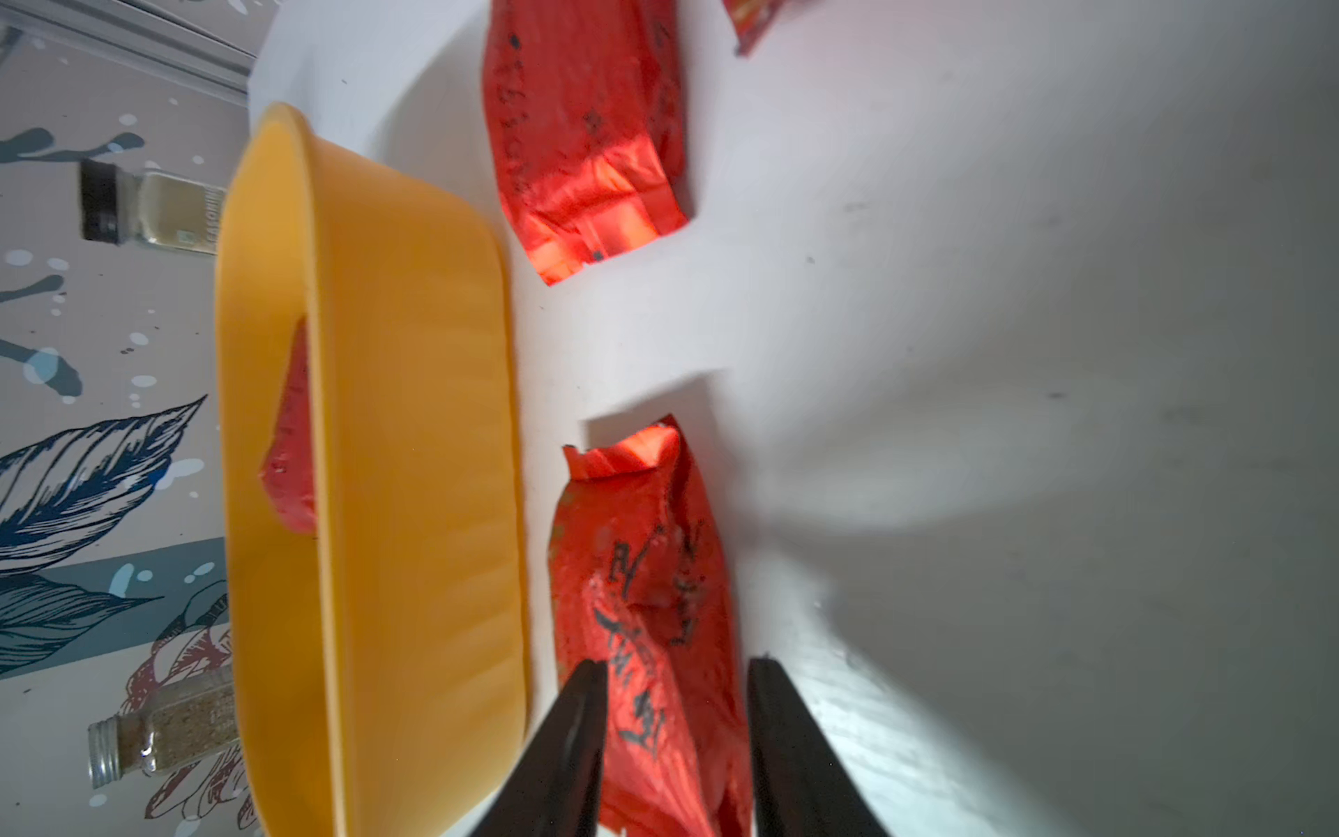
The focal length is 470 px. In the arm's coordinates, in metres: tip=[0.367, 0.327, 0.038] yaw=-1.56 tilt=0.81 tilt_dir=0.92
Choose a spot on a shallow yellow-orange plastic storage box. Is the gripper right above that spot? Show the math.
Shallow yellow-orange plastic storage box: at (379, 643)
Spot straight below the gripper: (706, 659)
Error right in the picture ≈ -0.081 m
Error up in the picture ≈ -0.007 m (measured in the arm's xy plane; from this camera angle, the point appears above the landing spot)
Picture right, in the arm's axes = (cos(yaw), sin(yaw)) = (cos(-1.56), sin(-1.56)) = (0.011, -1.000)
Picture up, in the arm's axes = (-sin(yaw), cos(yaw)) = (1.000, 0.011)
Move = error right · picture right + error up · picture up = -0.081 · (0.011, -1.000) + (-0.007) · (1.000, 0.011) = (-0.008, 0.081) m
Target = tip + move = (0.367, 0.327) + (-0.008, 0.081) = (0.359, 0.408) m
Distance to move = √((-0.008)² + 0.081²) = 0.081 m
Lined up (within 0.02 m)? 0.081 ≥ 0.02, so no
